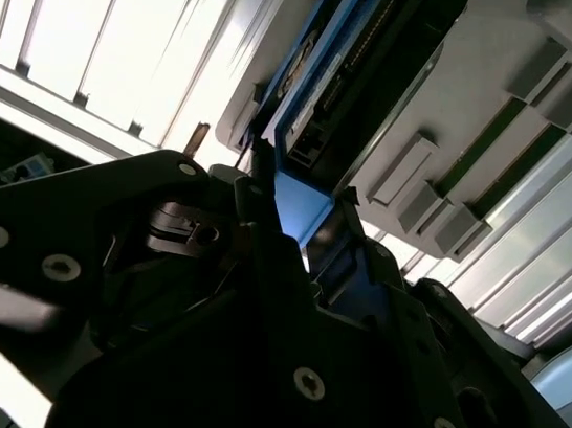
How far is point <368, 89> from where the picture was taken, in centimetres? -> About 13 centimetres
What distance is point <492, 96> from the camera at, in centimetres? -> About 27 centimetres
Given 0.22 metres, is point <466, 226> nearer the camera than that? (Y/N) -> N
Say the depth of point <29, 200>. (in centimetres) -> About 7 centimetres
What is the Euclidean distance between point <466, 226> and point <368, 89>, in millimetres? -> About 205 millimetres
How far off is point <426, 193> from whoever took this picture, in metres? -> About 0.29 metres
